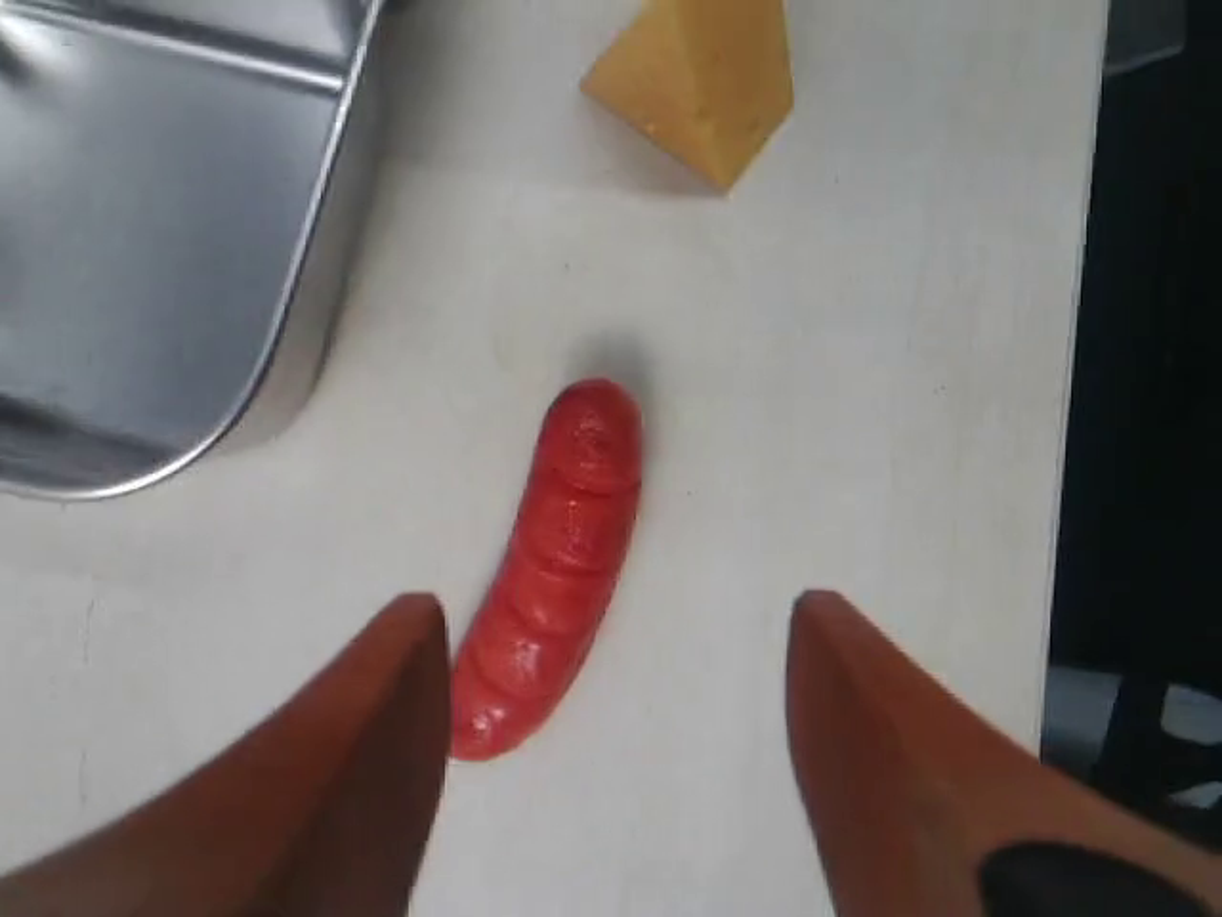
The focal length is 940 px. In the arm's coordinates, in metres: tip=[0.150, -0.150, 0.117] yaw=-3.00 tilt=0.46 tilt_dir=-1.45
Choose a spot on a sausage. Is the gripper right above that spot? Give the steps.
Sausage: pixel (527, 640)
Where the gripper would land: (610, 595)
Gap right in the picture ≈ -0.020 m
Gap up in the picture ≈ -0.009 m
Picture right, in the arm's axes = (cos(yaw), sin(yaw)) = (cos(-3.00), sin(-3.00)) = (-0.990, -0.141)
Picture up, in the arm's axes = (-sin(yaw), cos(yaw)) = (0.141, -0.990)
Move = gap right × picture right + gap up × picture up = -0.020 × (-0.990, -0.141) + (-0.009) × (0.141, -0.990) = (0.019, 0.012) m
Goal = tip + move = (0.150, -0.150) + (0.019, 0.012) = (0.169, -0.138) m
Distance to move = √(0.019² + 0.012²) = 0.022 m
Lined up (within 0.02 m)? 0.022 ≥ 0.02, so no
